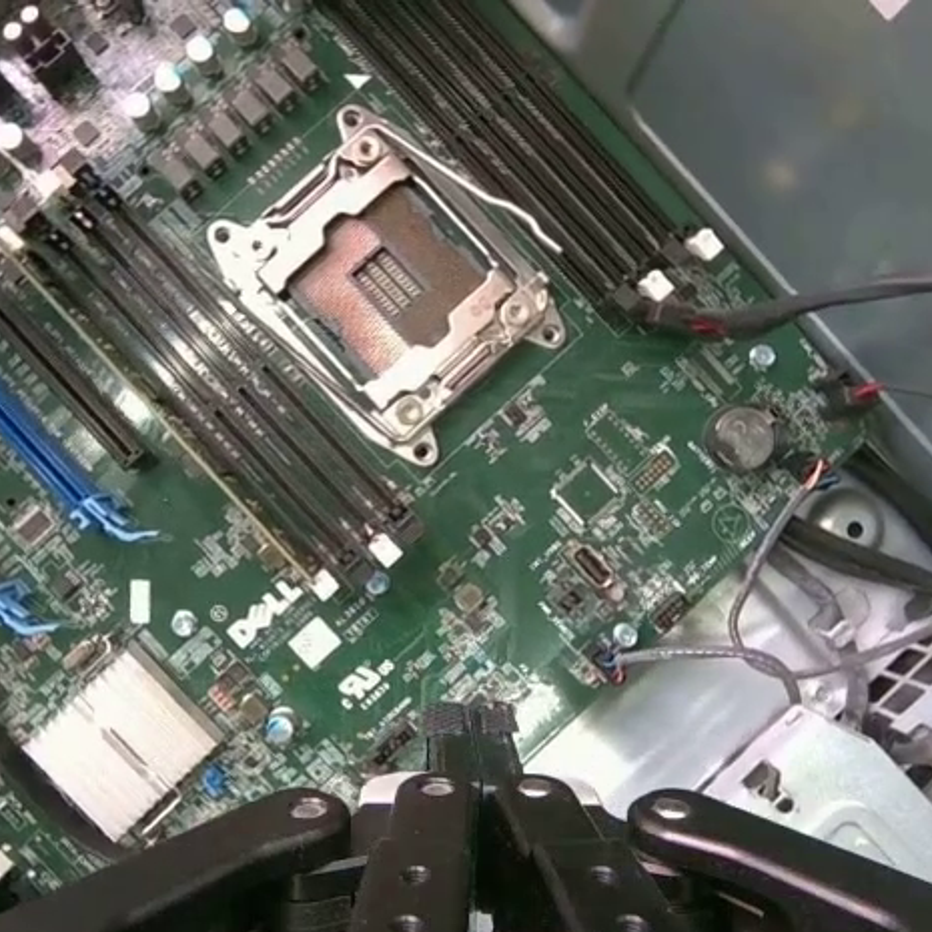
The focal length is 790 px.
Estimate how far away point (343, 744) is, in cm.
25.3
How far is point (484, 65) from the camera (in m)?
0.253
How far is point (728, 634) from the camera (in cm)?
26.3
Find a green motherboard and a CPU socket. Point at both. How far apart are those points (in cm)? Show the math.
Green motherboard: pixel (576, 461), depth ≈ 25.7 cm
CPU socket: pixel (379, 271), depth ≈ 25.3 cm
Difference across the image ≈ 8.8 cm
Depth difference = 25.7 - 25.3 = 0.4 cm
Distance = √(difference across the image² + depth difference²) = √(8.8² + 0.4²) = 8.8 cm
